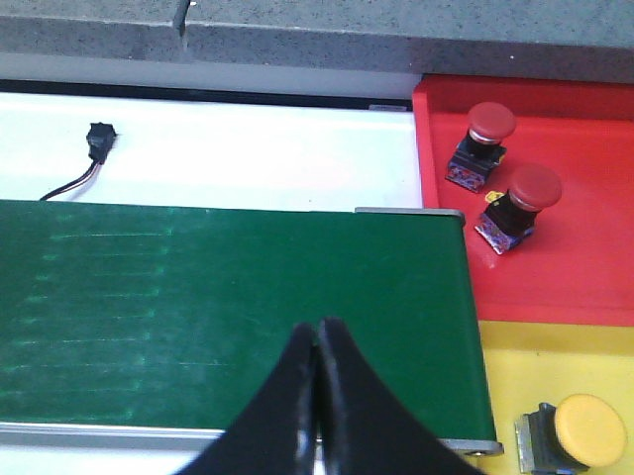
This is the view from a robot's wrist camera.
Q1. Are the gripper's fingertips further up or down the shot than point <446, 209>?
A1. down

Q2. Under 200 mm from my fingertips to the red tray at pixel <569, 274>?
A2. no

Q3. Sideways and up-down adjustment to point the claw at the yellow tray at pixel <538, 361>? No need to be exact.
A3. 160 mm to the right and 150 mm down

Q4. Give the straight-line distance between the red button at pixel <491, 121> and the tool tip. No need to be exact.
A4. ~322 mm

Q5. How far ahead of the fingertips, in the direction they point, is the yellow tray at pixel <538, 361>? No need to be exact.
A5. ~207 mm

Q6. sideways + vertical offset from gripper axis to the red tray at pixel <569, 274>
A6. 202 mm to the right and 106 mm down

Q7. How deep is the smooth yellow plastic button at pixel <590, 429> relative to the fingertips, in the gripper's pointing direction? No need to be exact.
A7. ~113 mm

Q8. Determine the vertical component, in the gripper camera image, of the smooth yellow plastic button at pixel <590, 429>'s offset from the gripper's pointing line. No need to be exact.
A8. 125 mm down

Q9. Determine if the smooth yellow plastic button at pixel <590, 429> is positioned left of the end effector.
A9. no

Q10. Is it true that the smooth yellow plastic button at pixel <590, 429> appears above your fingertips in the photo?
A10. no

